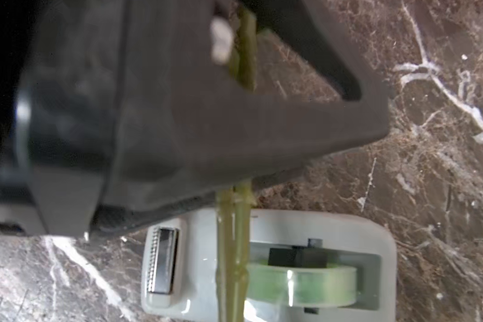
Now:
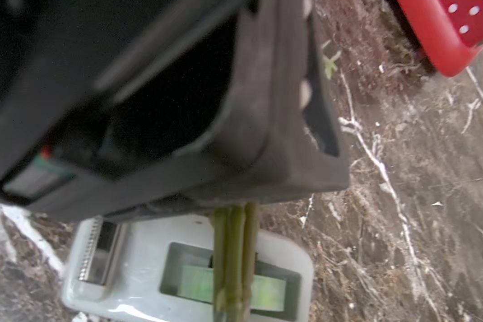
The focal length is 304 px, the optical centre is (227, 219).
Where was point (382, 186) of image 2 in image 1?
[478, 138]
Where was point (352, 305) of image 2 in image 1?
[441, 296]
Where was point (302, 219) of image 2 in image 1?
[360, 200]
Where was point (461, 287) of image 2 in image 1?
out of view
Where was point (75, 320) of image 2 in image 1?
out of view
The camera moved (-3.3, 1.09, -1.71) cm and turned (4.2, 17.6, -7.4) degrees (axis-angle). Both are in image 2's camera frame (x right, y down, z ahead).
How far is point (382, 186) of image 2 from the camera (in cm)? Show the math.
Match in image 1: (478, 138)
Lens distortion: small, but non-square pixels can throw off triangulation
Depth: about 26.9 cm
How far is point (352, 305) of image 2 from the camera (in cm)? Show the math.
Match in image 1: (441, 296)
Lens distortion: small, but non-square pixels can throw off triangulation
Depth: about 23.3 cm
